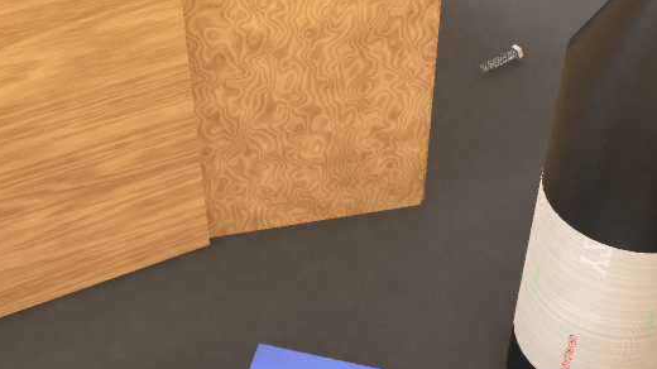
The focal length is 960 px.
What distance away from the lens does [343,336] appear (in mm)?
620

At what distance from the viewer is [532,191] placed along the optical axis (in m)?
0.719

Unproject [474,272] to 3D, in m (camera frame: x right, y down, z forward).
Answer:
(0.099, 0.059, 0.661)

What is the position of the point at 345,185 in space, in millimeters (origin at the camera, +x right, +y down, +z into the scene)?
(12, 0, 678)

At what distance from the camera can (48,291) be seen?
2.071 ft

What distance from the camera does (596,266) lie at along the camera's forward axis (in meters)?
0.478

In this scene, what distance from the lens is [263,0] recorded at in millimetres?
561

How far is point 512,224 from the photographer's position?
0.694 m

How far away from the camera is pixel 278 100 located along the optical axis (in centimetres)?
61.4

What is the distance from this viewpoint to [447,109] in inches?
31.11

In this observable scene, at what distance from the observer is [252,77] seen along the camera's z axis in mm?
597
